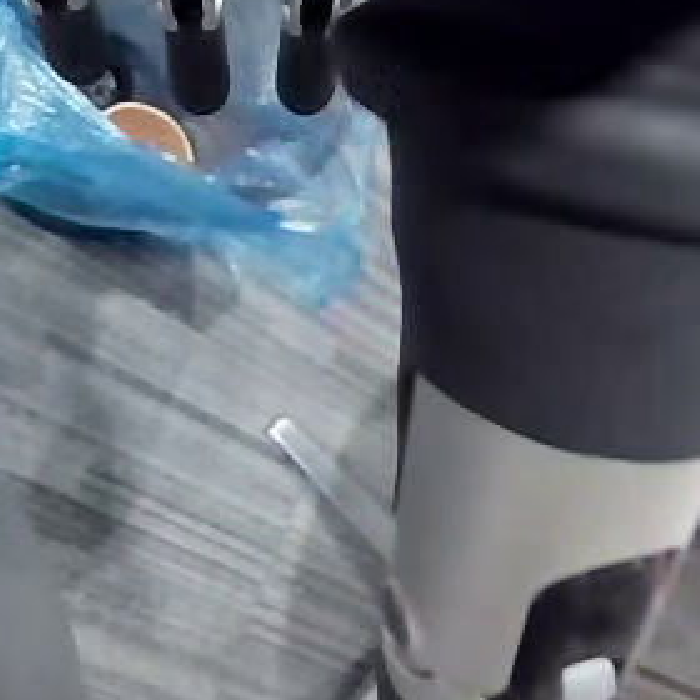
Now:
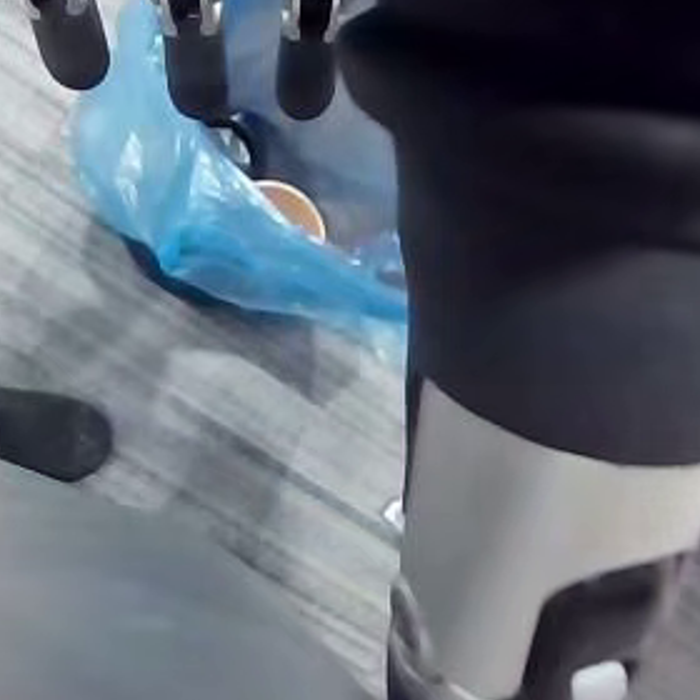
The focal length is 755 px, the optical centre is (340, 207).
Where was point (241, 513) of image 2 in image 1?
[126, 442]
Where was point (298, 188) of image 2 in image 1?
[163, 110]
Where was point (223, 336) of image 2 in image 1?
[99, 268]
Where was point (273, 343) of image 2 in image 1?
[152, 272]
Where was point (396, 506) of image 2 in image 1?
[283, 422]
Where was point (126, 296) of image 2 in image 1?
out of view
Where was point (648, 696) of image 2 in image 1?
hidden
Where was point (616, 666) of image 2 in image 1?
on the gripper
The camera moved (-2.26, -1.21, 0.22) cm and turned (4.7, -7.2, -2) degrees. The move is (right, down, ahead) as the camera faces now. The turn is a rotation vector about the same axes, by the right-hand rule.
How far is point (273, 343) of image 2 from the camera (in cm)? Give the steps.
In image 1: (152, 272)
Lens distortion: small
With the camera's turn undone = (152, 272) rotated by (-4.7, 7.2, 2) degrees = (246, 328)
Disparity in x = 246 - 273 = -27 px
Pixels from centre = 246 - 340 = -94 px
Depth = (focal length · move right - pixels from centre · move ahead) / disparity = (755 · (-2.26) - (-94) · 0.22) / (-27) = (-1706.3 - (-20.68)) / (-27) = -1685.62 / (-27) = 62.4 cm
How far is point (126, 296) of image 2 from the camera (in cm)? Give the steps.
In image 1: out of view, so can't triangulate
Depth by eye ≈ 59.1 cm
